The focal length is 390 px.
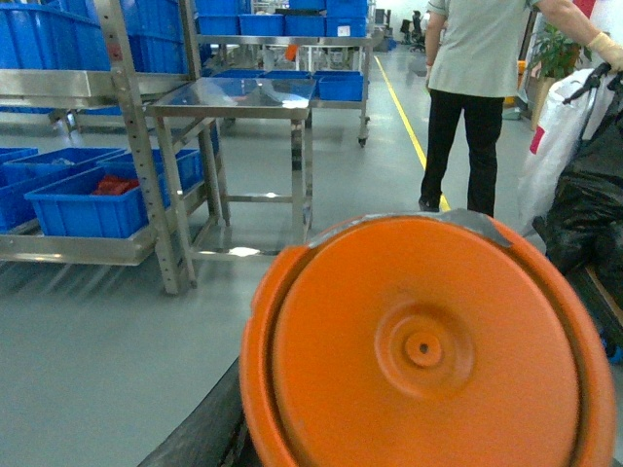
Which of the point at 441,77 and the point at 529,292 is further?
the point at 441,77

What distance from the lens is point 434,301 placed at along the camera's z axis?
7.7 cm

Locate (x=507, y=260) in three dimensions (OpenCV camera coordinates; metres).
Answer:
(0.036, 0.003, 0.073)

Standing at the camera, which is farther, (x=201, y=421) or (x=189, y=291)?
(x=189, y=291)

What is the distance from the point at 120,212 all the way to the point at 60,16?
1.934 feet

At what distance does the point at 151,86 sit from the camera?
1.375 metres

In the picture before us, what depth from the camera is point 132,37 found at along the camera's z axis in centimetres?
145.1

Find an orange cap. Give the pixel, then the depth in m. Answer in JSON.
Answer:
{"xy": [428, 351], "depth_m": 0.075}

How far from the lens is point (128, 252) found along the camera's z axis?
53.98 inches

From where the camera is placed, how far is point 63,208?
134.1 centimetres

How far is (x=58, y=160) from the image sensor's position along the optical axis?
200.0 centimetres

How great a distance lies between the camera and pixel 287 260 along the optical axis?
3.03 inches

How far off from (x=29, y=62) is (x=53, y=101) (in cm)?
10.9

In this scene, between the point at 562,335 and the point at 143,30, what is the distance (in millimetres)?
1754

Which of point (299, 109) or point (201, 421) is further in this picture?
point (299, 109)

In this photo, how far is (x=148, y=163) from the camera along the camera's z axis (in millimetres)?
1339

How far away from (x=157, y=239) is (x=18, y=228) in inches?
19.66

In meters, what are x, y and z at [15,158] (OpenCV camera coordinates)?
(-1.586, -0.440, 2.023)
